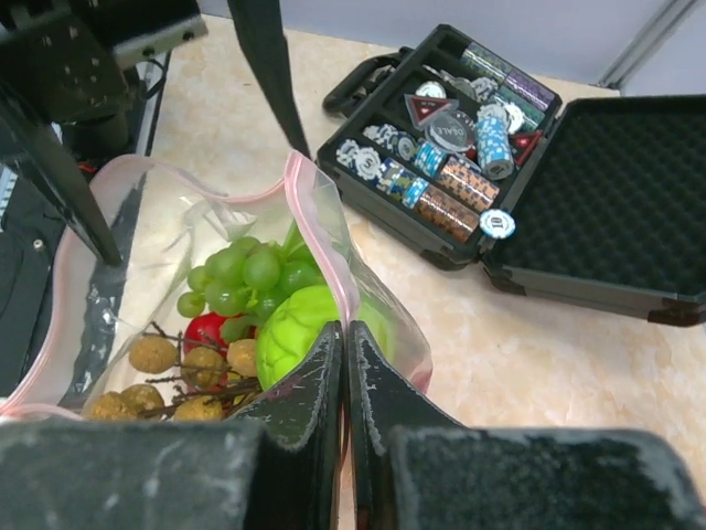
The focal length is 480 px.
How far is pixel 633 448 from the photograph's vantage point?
3.3 centimetres

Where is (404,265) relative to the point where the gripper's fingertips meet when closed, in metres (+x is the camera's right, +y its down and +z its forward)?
(0.061, -0.021, 0.399)

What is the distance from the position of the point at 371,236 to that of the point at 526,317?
20.4 centimetres

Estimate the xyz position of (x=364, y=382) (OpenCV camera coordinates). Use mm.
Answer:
(2, 24, 97)

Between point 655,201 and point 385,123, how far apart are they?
31.1 centimetres

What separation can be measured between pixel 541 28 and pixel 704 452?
2.091 feet

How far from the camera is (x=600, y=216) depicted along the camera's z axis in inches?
20.38

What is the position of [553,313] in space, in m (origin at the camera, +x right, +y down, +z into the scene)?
(0.239, 0.057, 0.565)

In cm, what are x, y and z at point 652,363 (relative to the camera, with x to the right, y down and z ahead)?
(36.2, 11.9, 56.6)

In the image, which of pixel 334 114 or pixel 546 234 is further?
pixel 334 114

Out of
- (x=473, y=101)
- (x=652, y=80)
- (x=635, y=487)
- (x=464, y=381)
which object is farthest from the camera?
(x=652, y=80)

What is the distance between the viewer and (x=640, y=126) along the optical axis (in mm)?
597

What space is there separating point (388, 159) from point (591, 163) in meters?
0.263

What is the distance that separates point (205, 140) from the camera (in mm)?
563

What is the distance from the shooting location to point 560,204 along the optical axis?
0.550 meters

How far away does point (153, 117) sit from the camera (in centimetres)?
56.2

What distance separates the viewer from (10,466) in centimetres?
3.2

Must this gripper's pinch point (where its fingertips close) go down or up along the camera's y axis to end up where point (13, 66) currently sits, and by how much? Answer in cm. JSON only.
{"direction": "up", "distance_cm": 10.0}

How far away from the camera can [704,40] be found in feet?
2.228

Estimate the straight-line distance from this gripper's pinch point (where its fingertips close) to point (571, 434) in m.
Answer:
0.117

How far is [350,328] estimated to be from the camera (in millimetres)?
138

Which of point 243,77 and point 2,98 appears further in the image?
point 243,77

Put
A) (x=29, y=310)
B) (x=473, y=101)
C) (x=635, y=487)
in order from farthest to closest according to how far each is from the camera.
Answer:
(x=473, y=101)
(x=29, y=310)
(x=635, y=487)

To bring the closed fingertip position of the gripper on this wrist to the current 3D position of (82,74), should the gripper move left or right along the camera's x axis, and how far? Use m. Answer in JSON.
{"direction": "left", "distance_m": 0.115}

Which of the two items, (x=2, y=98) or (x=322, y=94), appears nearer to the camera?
(x=2, y=98)

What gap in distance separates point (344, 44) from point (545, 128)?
1.003 ft

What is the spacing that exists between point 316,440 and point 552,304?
559 millimetres
